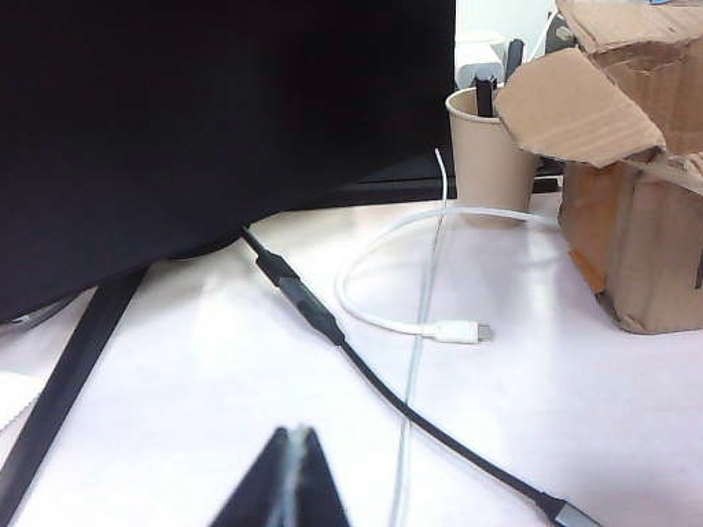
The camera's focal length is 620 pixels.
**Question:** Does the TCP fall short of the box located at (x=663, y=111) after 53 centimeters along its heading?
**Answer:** No

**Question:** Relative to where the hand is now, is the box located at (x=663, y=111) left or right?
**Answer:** Right

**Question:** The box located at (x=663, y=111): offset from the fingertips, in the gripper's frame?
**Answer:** 19.6 centimeters right, 6.2 centimeters down, 30.4 centimeters forward

